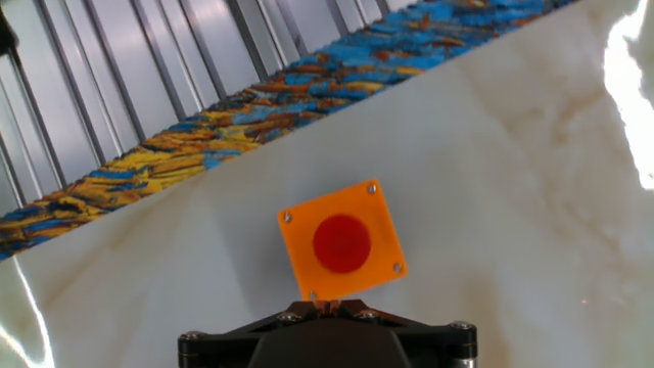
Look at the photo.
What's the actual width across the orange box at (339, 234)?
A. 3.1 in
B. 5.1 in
A

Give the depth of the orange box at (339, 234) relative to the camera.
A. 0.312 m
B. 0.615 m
A

